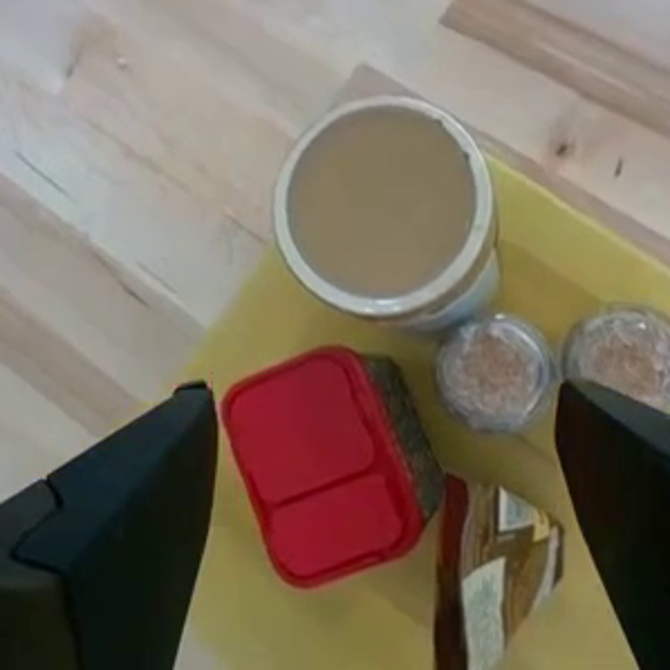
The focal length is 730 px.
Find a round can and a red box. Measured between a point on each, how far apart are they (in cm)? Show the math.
Round can: pixel (384, 202), depth: about 19.1 cm
Red box: pixel (321, 458), depth: about 21.6 cm
Gap across the image: about 7.4 cm
Depth gap = 21.6 - 19.1 = 2.5 cm
Total distance = sqrt(gap across the image^2 + depth gap^2) = sqrt(7.4^2 + 2.5^2) = 7.8 cm
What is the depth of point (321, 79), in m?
0.318
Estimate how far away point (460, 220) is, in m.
0.185
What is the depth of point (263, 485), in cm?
22.0
